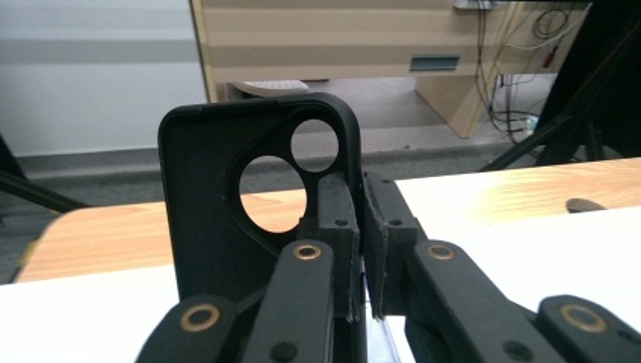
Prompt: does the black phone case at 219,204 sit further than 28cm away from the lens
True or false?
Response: False

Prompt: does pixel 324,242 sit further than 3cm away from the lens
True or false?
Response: True

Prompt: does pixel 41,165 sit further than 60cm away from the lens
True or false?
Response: True

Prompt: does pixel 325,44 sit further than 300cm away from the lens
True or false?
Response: False

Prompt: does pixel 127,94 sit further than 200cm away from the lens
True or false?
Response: False

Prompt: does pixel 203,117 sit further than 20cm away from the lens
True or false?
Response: False

